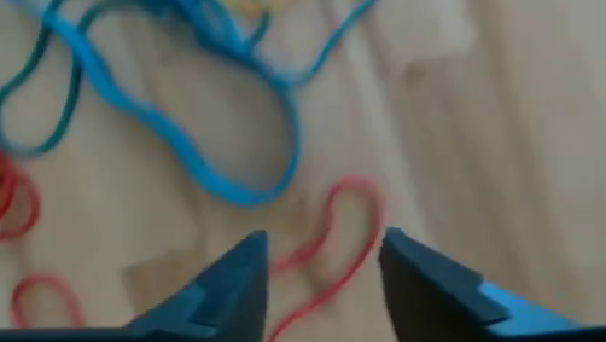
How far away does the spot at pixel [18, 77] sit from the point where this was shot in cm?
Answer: 16.4
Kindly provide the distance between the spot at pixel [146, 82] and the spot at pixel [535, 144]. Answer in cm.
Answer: 16.5
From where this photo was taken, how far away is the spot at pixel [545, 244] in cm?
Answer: 16.5
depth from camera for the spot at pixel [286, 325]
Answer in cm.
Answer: 16.5
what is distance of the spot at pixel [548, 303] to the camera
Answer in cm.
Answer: 16.5
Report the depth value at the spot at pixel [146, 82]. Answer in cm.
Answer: 16.4
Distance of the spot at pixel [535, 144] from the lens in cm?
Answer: 16.5
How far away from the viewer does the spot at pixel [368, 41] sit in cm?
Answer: 16.5
